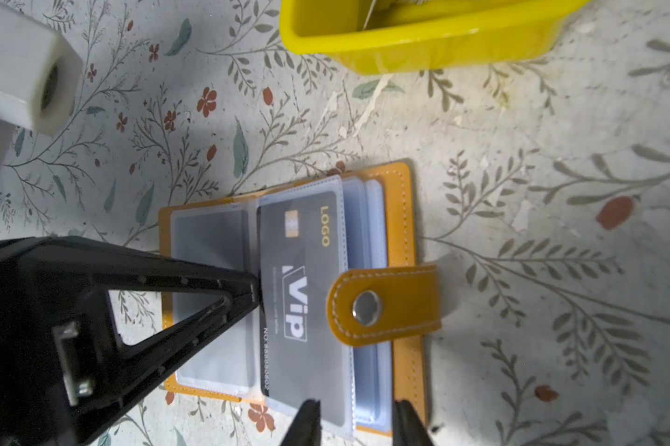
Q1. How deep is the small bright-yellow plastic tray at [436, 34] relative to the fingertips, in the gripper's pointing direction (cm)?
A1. Ignoring sideways offset, the small bright-yellow plastic tray is ahead of the fingertips along the tool axis by 3.8 cm.

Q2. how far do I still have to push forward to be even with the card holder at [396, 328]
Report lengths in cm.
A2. The approach depth from the fingertips to the card holder at [396, 328] is about 1.5 cm.

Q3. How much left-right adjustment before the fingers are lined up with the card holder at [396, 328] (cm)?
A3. The left/right displacement of the card holder at [396, 328] relative to the tool tip is 1.3 cm right.

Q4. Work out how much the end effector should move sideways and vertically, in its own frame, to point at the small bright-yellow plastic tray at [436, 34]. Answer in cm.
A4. The in-plane displacement from the gripper axis to the small bright-yellow plastic tray at [436, 34] amounts to 2.3 cm right and 9.6 cm up.

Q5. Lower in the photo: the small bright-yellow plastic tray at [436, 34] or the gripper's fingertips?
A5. In the photo, the gripper's fingertips appear lower than the small bright-yellow plastic tray at [436, 34].

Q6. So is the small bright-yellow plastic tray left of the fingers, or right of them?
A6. The side of the gripper that the small bright-yellow plastic tray is on is the right.

